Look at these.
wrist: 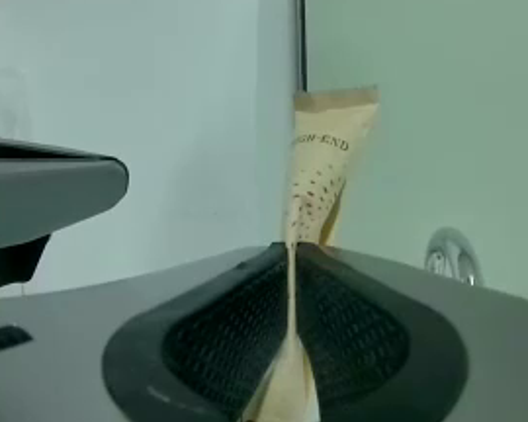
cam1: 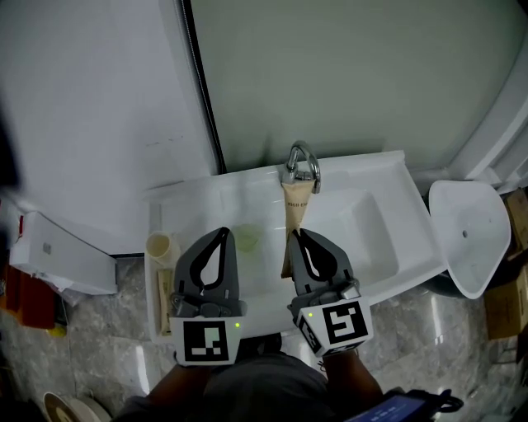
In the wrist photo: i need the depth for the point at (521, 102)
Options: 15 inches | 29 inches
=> 15 inches
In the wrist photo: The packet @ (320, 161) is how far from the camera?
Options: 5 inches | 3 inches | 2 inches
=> 5 inches
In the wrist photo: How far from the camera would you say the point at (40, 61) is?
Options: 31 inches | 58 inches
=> 31 inches
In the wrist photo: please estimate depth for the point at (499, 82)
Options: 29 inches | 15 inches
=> 15 inches
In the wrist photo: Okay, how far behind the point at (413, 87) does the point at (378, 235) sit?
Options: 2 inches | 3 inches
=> 3 inches
